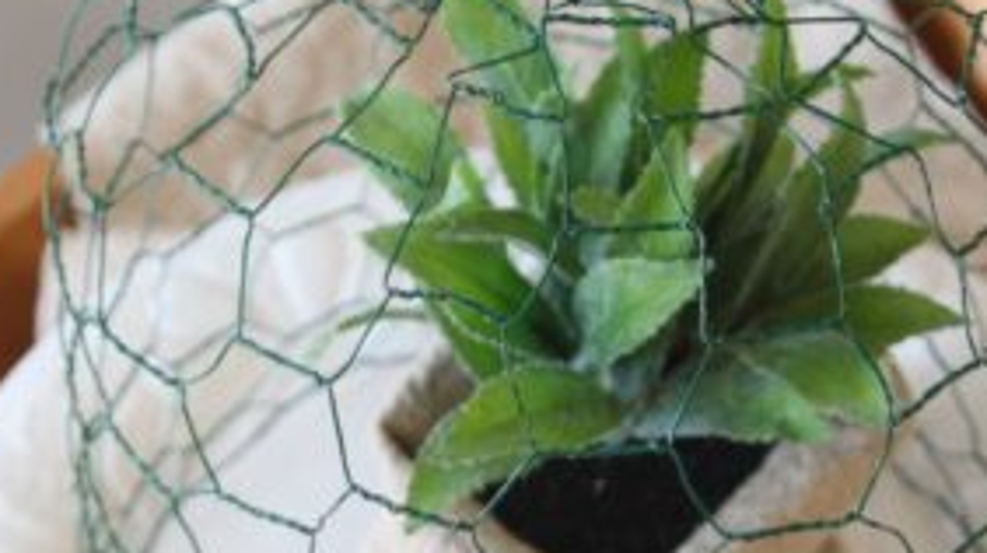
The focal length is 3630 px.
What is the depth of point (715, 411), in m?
0.603
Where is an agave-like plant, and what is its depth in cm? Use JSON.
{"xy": [635, 243], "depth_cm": 59.8}
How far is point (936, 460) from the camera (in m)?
0.693
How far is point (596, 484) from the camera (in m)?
0.634
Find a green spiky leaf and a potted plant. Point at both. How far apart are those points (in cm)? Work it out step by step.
Green spiky leaf: pixel (509, 432), depth ≈ 59.0 cm
Potted plant: pixel (621, 404), depth ≈ 61.3 cm
Gap across the image ≈ 2.1 cm
Depth gap = 61.3 - 59.0 = 2.3 cm
Straight-line distance = √(gap across the image² + depth gap²) = √(2.1² + 2.3²) = 3.1 cm
